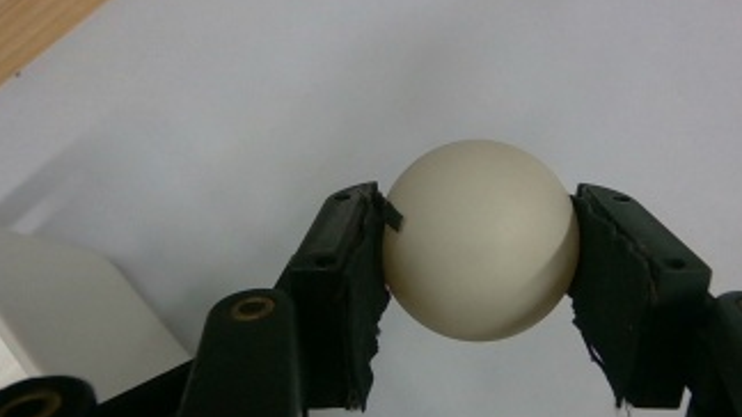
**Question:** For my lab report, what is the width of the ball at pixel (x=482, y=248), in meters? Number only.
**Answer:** 0.038

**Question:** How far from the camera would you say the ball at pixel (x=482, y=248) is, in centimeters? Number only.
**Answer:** 9.1

